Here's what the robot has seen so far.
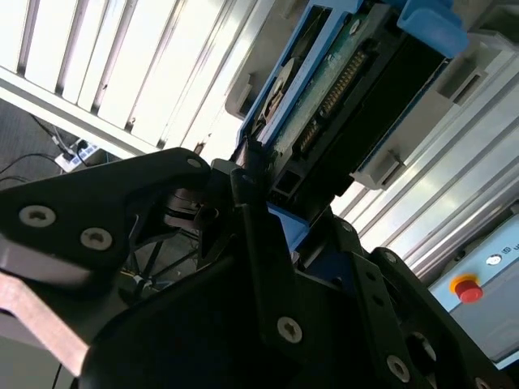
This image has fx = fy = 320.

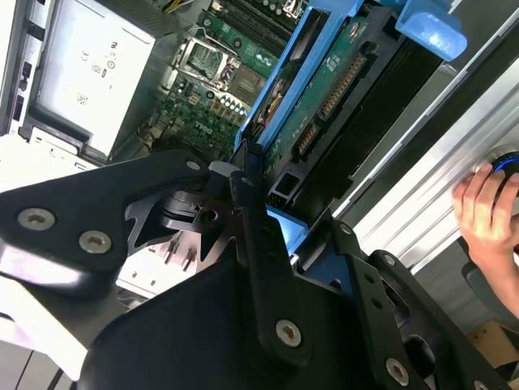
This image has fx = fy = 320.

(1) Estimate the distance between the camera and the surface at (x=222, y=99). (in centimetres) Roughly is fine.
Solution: 43
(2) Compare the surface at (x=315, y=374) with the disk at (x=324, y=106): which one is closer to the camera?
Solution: surface at (x=315, y=374)
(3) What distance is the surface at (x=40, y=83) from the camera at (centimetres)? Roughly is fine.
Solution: 29
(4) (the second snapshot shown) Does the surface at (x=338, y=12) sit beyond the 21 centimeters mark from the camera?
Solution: Nope
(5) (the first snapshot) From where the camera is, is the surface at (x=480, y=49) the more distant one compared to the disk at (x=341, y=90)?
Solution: Yep
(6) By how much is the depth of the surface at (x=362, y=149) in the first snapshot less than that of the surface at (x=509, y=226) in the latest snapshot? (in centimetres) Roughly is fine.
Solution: 35
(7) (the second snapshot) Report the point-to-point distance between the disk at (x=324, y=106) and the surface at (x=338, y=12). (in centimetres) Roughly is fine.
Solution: 4
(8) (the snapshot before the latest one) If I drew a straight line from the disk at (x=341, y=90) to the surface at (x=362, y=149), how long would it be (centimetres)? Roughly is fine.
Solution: 2
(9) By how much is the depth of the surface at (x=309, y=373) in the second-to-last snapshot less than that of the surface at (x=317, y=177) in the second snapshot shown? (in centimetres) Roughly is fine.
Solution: 6
